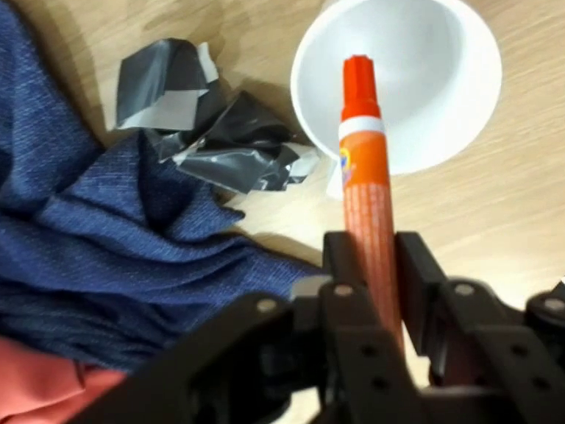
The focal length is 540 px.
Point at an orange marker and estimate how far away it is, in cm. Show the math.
Pixel: (365, 163)
Edges: (343, 205), (391, 201)
Size in pixels = sqrt((391 - 343)^2 + (205 - 201)^2) = 48 px
True size ≈ 1.5 cm
Depth = focal length * true size / size in pixels = 540 * 1.5 / 48 = 16.9 cm
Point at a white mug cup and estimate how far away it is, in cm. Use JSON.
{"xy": [394, 18], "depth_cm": 30.1}
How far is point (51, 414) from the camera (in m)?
0.425
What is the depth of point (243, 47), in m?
0.333
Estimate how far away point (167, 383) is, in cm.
9.6
